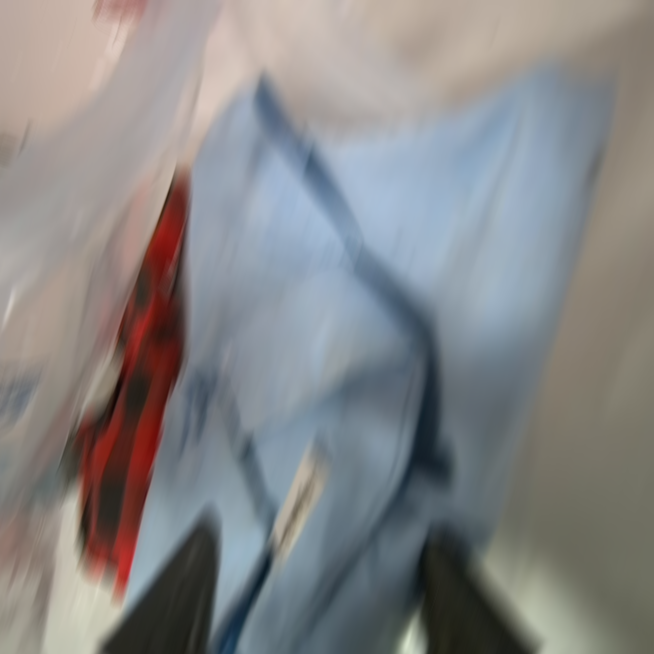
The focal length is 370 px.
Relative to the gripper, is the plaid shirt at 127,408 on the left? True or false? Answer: true
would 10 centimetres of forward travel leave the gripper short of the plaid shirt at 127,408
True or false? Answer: true
